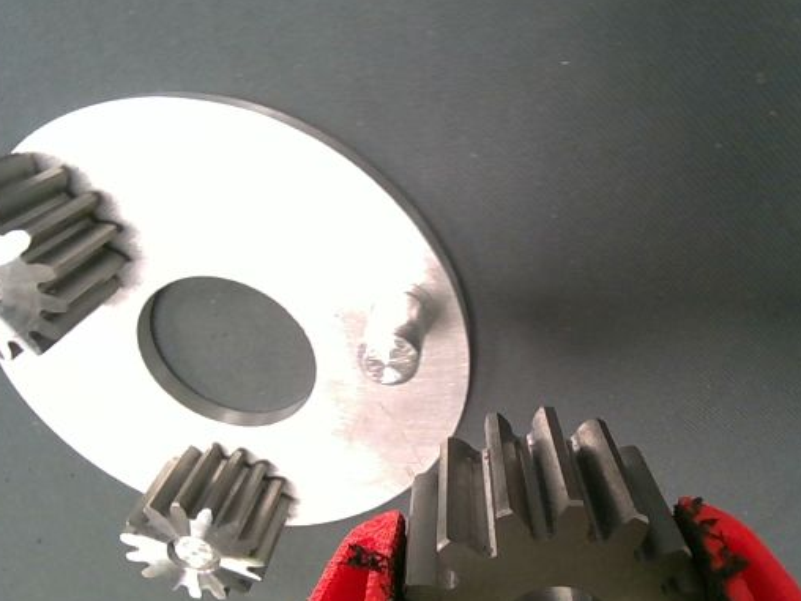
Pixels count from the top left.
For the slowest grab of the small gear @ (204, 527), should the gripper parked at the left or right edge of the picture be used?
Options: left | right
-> right
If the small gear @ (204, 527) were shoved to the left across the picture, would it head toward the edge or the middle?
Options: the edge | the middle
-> the edge
